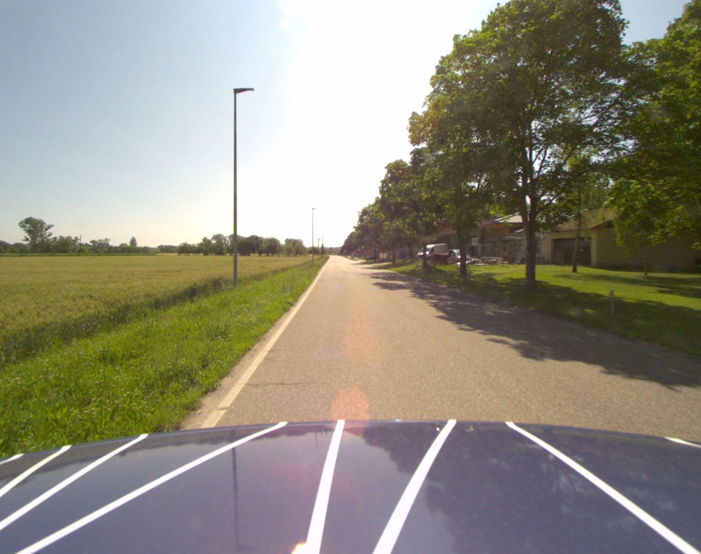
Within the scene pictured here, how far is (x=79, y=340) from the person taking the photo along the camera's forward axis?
5.84 meters

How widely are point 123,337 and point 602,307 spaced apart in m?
12.7

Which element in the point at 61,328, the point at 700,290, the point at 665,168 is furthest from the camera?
the point at 700,290

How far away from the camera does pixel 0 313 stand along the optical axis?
6.64 m

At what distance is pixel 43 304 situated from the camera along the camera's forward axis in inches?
317

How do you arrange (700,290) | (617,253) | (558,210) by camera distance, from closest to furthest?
1. (558,210)
2. (700,290)
3. (617,253)

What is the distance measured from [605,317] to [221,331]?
9.37m

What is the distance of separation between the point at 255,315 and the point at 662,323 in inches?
384

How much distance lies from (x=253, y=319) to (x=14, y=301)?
6.85 metres

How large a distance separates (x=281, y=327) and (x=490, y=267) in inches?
946

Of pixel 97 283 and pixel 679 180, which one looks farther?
pixel 97 283

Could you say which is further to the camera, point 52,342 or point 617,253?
point 617,253

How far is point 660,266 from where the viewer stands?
2751 centimetres

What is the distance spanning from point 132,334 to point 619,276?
2493 centimetres

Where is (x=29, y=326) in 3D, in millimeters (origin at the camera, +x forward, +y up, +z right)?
(5349, -817, -5328)

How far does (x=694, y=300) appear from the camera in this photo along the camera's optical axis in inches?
459

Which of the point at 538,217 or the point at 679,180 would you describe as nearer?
the point at 679,180

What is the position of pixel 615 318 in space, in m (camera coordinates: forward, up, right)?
(8.66, -1.03, 6.73)

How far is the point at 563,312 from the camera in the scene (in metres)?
9.72

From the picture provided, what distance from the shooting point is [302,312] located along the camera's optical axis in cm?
964

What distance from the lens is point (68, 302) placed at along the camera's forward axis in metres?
8.12

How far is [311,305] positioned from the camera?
10.8 metres

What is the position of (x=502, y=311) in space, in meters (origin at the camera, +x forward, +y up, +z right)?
(10.05, -1.00, 4.52)
